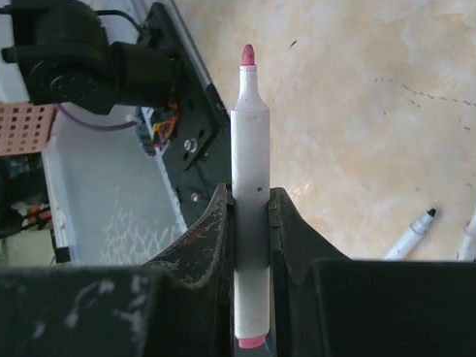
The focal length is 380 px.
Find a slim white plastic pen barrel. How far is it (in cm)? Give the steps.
Location: (250, 115)
Opposite edges: (233, 196), (269, 196)
Apparent size = 269 - 233 = 36 px
True size: about 1.2 cm
Distance from the camera = focal length * true size / apparent size = 380 * 1.2 / 36 = 12.7 cm
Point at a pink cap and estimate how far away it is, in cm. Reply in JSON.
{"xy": [254, 341], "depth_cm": 13.8}
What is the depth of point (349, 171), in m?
0.25
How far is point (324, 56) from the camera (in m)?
0.26
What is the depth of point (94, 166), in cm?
60.3
